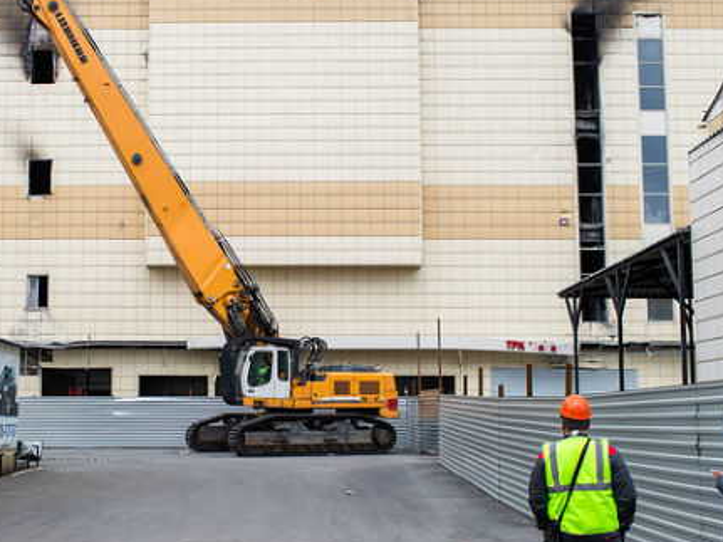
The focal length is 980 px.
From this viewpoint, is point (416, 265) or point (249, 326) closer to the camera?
point (249, 326)

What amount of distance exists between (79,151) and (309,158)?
869cm

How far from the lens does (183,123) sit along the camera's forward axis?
36.0 meters

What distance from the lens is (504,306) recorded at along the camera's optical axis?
37253 millimetres

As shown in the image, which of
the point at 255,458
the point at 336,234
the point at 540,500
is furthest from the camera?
the point at 336,234

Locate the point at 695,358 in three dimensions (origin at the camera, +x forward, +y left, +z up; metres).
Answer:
(16.43, -5.38, -1.41)

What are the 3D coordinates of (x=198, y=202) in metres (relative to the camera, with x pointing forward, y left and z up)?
(35.57, 5.94, 2.51)

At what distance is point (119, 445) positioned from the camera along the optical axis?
1277 inches

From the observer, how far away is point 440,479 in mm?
19440

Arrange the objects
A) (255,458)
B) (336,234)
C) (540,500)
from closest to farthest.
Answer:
(540,500) → (255,458) → (336,234)

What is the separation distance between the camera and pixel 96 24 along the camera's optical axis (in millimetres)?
37043

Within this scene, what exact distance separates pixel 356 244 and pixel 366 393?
8.32m

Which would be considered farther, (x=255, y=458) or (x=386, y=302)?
(x=386, y=302)

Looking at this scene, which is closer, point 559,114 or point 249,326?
point 249,326

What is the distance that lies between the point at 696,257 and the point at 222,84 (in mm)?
23796

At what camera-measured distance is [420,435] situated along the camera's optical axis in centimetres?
2892

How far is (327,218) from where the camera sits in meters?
35.9

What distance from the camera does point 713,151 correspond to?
50.7ft

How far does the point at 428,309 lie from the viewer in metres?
36.8

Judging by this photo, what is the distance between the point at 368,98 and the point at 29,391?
658 inches

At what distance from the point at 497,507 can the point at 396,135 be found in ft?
75.4

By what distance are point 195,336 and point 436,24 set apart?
15081 millimetres

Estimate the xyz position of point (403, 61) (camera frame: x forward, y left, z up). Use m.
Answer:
(36.70, -1.53, 7.77)
